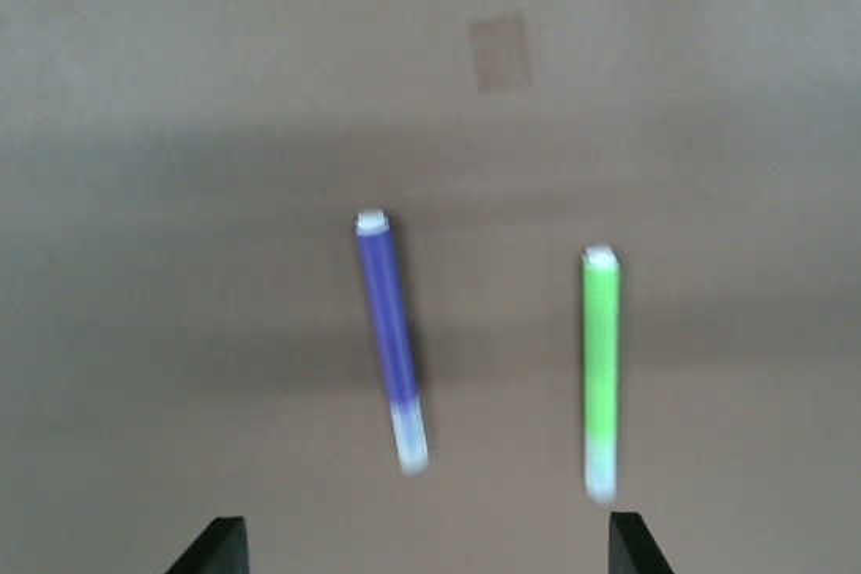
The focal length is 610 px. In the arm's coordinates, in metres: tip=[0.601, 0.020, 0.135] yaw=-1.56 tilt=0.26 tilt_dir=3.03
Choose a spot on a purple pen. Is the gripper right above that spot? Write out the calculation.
Purple pen: at (390, 338)
Going straight down, the gripper lands at: (457, 321)
Gap right in the picture ~ -0.033 m
Gap up in the picture ~ -0.006 m
Picture right, in the arm's axes = (cos(yaw), sin(yaw)) = (cos(-1.56), sin(-1.56)) = (0.011, -1.000)
Picture up, in the arm's axes = (-sin(yaw), cos(yaw)) = (1.000, 0.011)
Move = gap right * picture right + gap up * picture up = -0.033 * (0.011, -1.000) + (-0.006) * (1.000, 0.011) = (-0.006, 0.033) m
Target = tip + move = (0.601, 0.020) + (-0.006, 0.033) = (0.595, 0.053) m
Distance to move = sqrt((-0.006)**2 + 0.033**2) = 0.034 m
Lined up (within 0.02 m)? 0.034 >= 0.02, so no
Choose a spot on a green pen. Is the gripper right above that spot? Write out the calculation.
Green pen: at (600, 368)
Going straight down, the gripper lands at: (457, 321)
Gap right in the picture ~ 0.070 m
Gap up in the picture ~ -0.024 m
Picture right, in the arm's axes = (cos(yaw), sin(yaw)) = (cos(-1.56), sin(-1.56)) = (0.011, -1.000)
Picture up, in the arm's axes = (-sin(yaw), cos(yaw)) = (1.000, 0.011)
Move = gap right * picture right + gap up * picture up = 0.070 * (0.011, -1.000) + (-0.024) * (1.000, 0.011) = (-0.023, -0.070) m
Target = tip + move = (0.601, 0.020) + (-0.023, -0.070) = (0.578, -0.050) m
Distance to move = sqrt((-0.023)**2 + (-0.070)**2) = 0.074 m
Lined up (within 0.02 m)? 0.074 >= 0.02, so no
